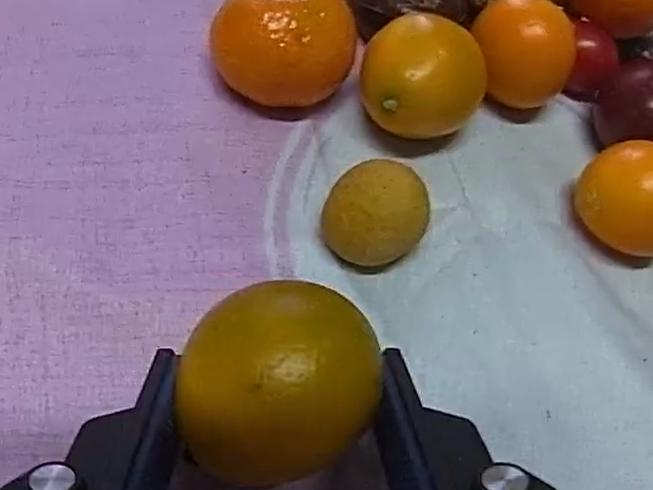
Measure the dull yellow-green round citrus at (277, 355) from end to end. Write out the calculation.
True size: about 3.7 cm
Opposite edges: (277, 280), (277, 485)
Apparent size = 485 - 280 = 205 px
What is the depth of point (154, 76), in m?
0.18
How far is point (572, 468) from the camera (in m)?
0.12
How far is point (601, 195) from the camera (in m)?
0.15
